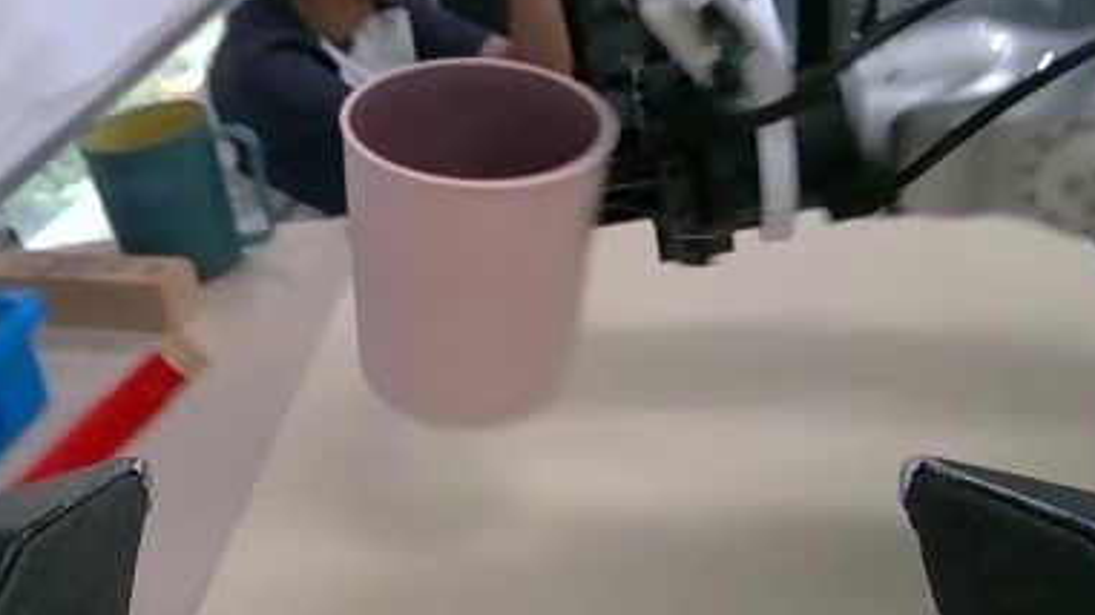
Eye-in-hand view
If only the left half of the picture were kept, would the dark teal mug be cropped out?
no
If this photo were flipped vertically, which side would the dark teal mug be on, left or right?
left
